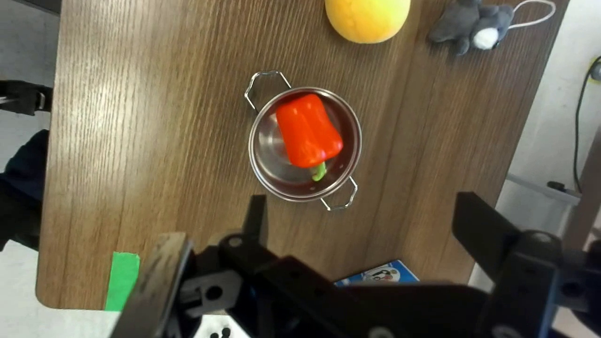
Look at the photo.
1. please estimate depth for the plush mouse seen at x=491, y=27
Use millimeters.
approximately 273 millimeters
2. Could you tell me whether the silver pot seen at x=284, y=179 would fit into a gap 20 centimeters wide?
yes
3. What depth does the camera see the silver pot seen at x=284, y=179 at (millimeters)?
approximately 320 millimeters
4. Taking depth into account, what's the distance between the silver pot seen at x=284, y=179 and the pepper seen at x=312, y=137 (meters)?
approximately 0.059 meters
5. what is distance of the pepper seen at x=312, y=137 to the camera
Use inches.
approximately 11.0 inches
